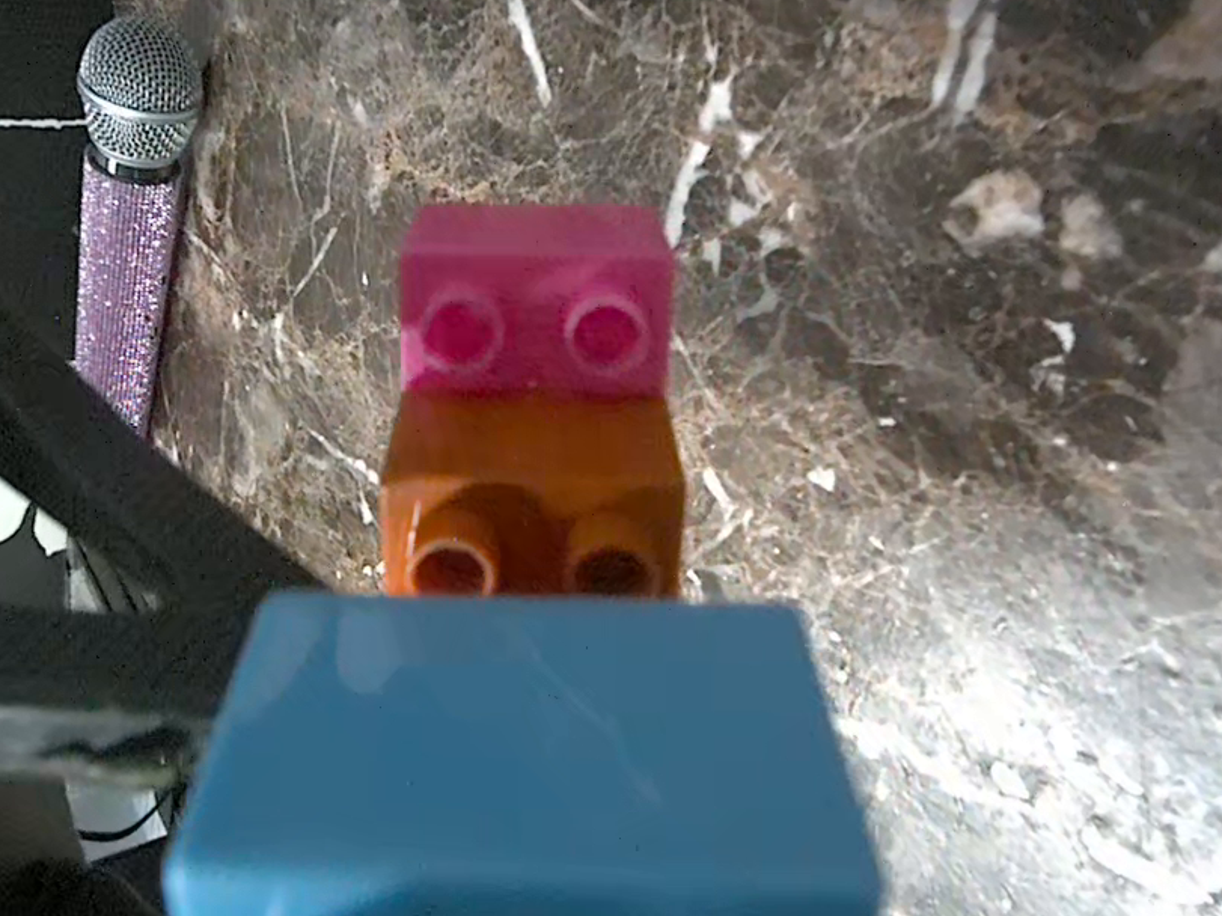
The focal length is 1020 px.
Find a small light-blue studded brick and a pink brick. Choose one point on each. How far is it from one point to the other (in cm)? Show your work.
Small light-blue studded brick: at (476, 862), depth: about 4.5 cm
Pink brick: at (537, 291), depth: about 11.3 cm
Gap in the image plane: about 3.0 cm
Depth gap = 11.3 - 4.5 = 6.8 cm
Straight-line distance = sqrt(gap in the image plane^2 + depth gap^2) = sqrt(3.0^2 + 6.8^2) = 7.4 cm
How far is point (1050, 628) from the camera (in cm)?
17.2
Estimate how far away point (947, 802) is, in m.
0.19
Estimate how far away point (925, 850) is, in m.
0.19
